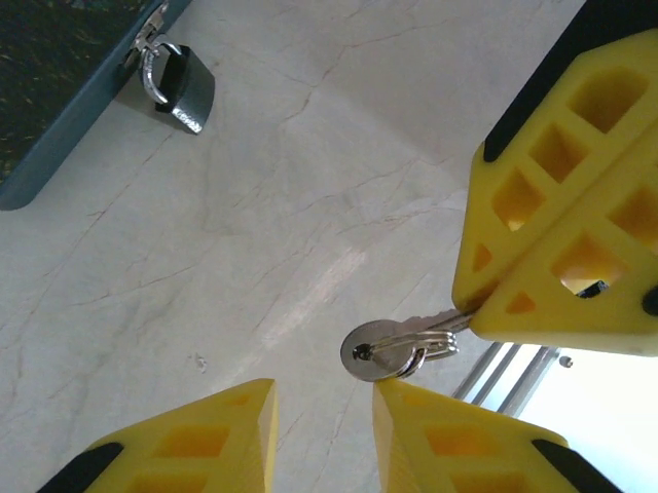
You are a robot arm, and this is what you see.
If a vertical crop line were drawn between the key near (389, 347) and the squarish dark-grey padlock near (183, 84), which side, right or left, should you keep to retain the key near (389, 347)? Return JSON.
Answer:
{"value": "right"}
Suppose the key near (389, 347) and the squarish dark-grey padlock near (183, 84) were shifted, keeping their distances from the camera, so it looked straight through both. Which would be at the back, the squarish dark-grey padlock near (183, 84) or the key near (389, 347)? Return JSON.
Answer:
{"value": "the squarish dark-grey padlock"}
Relative to the squarish dark-grey padlock near (183, 84), which way, right or left in the camera view, is the gripper's sideways misalignment? Return JSON.
Answer:
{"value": "right"}
Considering only the key near (389, 347) and the squarish dark-grey padlock near (183, 84), is the key near (389, 347) in the foreground or the background? Return JSON.
Answer:
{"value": "the foreground"}
